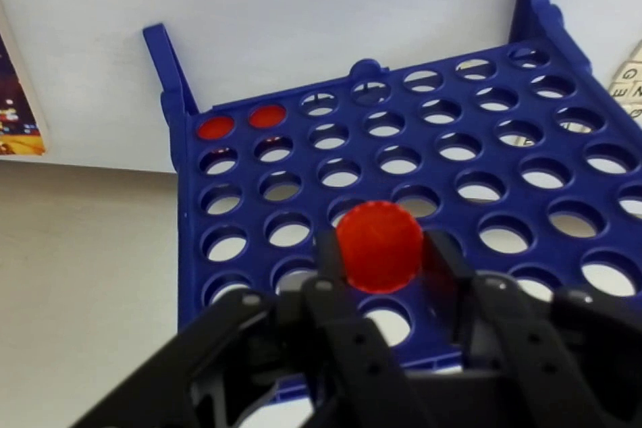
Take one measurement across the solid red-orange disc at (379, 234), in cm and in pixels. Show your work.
Actual span ≈ 3.2 cm
Edge pixels: (371, 201), (393, 291)
Span in the image = √((393 - 371)² + (291 - 201)²) = 93 px
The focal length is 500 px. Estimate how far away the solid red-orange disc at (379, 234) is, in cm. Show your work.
Depth = focal length × actual span / span in the image = 500 × 3.2 / 93 = 17.2 cm
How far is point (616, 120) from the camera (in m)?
0.27
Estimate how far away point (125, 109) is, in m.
0.38
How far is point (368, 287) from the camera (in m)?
0.17
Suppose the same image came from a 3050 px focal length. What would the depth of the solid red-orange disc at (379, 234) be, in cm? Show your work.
Depth = focal length × actual span / span in the image = 3050 × 3.2 / 93 = 104.9 cm
